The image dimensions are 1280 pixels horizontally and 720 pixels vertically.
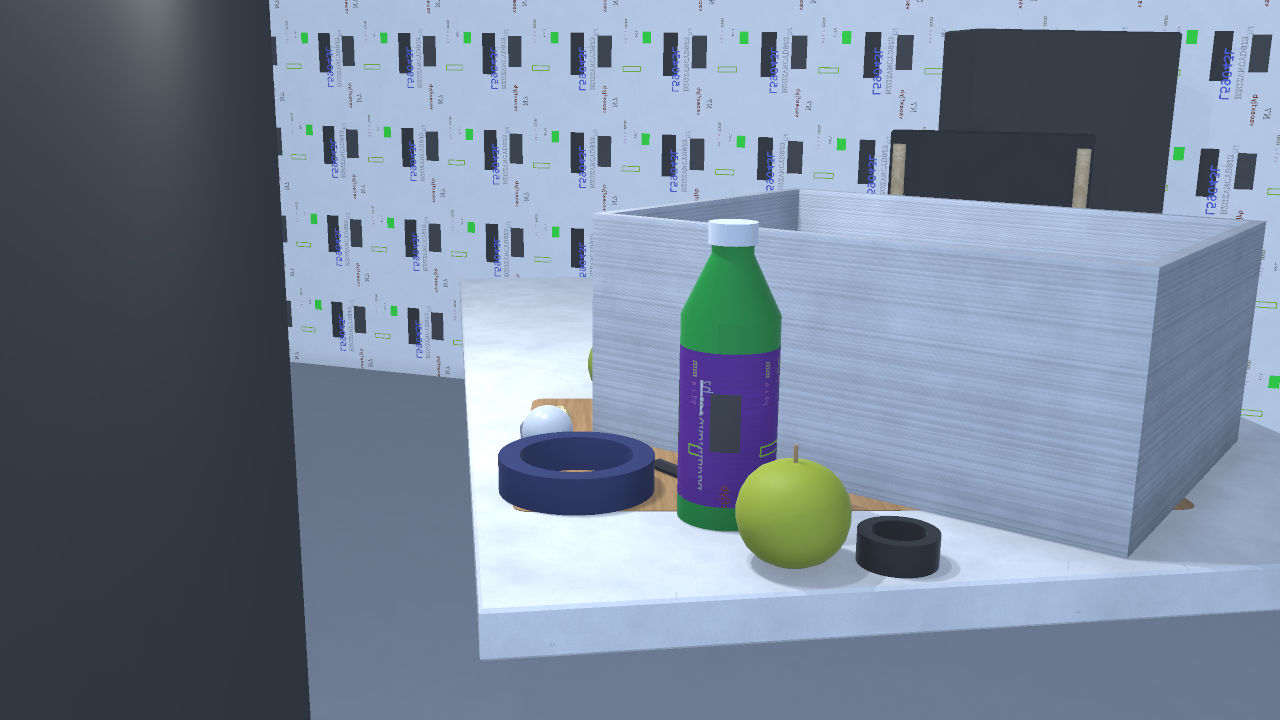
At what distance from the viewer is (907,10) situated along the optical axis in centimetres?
316.9

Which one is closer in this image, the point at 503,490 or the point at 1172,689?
the point at 503,490

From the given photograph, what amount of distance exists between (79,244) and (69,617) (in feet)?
0.731

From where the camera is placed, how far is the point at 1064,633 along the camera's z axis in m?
2.108

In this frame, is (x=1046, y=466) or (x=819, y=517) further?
(x=1046, y=466)

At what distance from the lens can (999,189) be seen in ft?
8.362

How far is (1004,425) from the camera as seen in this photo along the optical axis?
0.717 meters

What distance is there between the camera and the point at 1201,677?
195.6 centimetres

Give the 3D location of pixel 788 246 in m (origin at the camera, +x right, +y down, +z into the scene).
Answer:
(0.098, -0.075, 0.786)

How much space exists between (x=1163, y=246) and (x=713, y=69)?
2570 mm

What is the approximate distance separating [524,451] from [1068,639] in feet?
5.209

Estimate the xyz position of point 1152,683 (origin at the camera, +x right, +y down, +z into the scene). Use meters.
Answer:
(0.835, 0.527, 1.935)

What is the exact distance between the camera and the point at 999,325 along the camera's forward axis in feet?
2.324

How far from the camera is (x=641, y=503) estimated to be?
30.23 inches

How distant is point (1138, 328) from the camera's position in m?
0.660

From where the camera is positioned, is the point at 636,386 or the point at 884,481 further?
the point at 636,386

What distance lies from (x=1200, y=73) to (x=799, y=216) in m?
2.325
